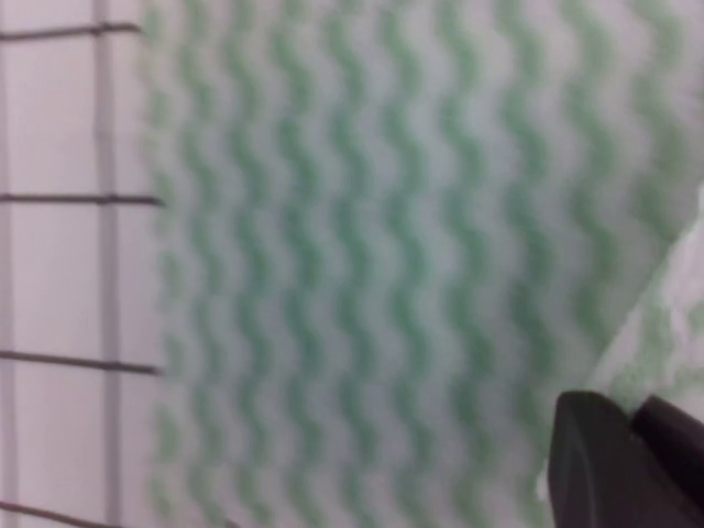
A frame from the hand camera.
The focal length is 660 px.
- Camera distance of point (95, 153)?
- 240 millimeters
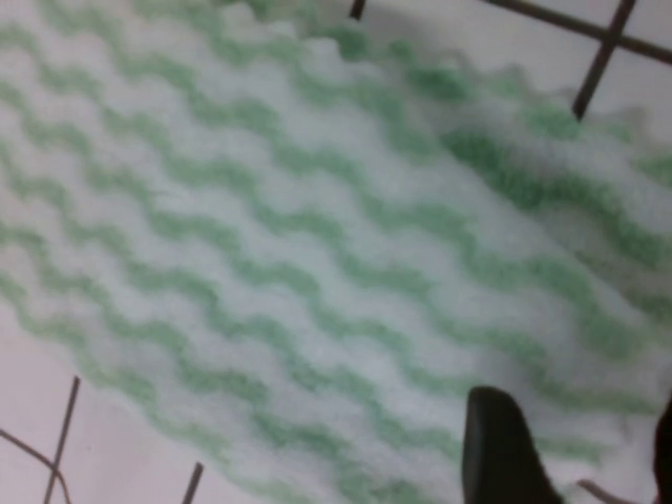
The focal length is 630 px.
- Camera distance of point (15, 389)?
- 219 millimeters
